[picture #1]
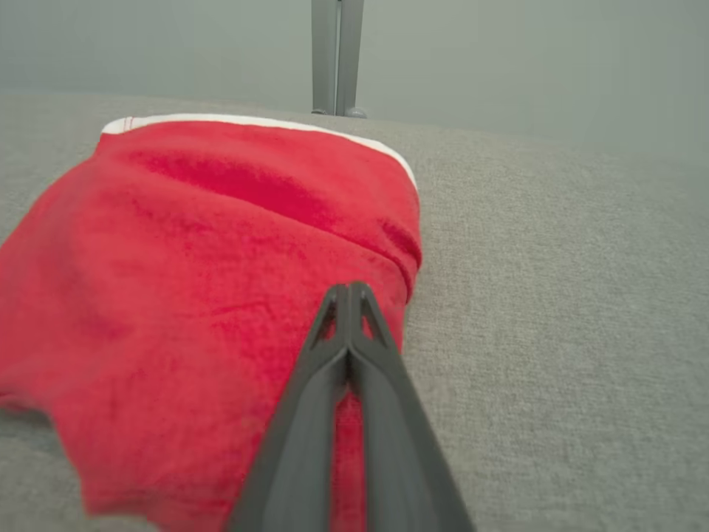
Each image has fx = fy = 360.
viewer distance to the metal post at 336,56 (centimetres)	56.3
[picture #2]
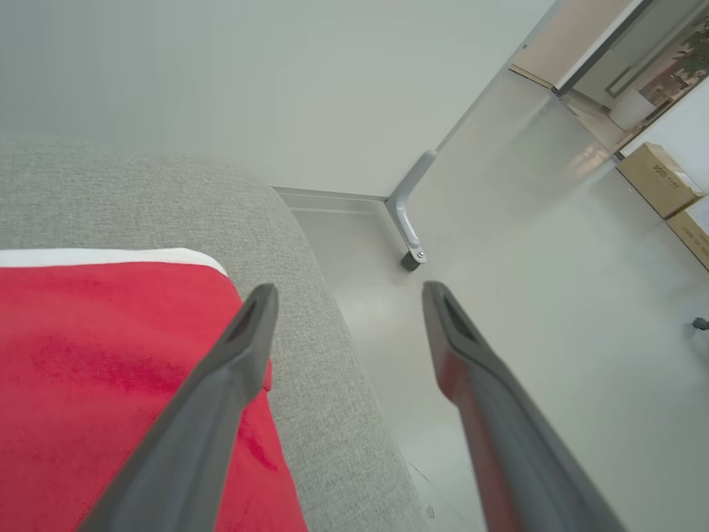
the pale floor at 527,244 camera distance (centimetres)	146.6
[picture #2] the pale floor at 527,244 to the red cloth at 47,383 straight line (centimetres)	156.3
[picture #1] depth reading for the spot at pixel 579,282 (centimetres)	18.8
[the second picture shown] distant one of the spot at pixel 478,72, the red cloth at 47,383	spot at pixel 478,72
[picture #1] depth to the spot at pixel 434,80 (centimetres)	57.9
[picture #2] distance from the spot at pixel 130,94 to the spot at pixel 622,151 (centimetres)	351.6
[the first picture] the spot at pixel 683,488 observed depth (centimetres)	12.6
